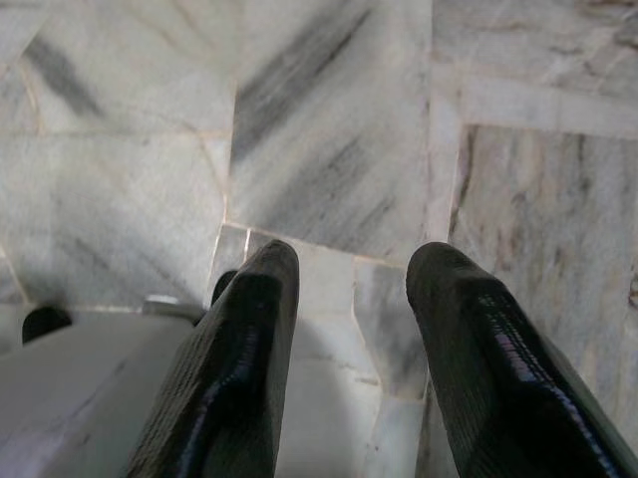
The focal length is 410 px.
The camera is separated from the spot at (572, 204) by 70.5 centimeters.
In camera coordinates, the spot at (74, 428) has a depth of 11.4 centimeters.
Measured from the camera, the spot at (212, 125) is 65.0 centimeters away.
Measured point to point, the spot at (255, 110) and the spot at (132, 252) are 30.1 centimeters apart.
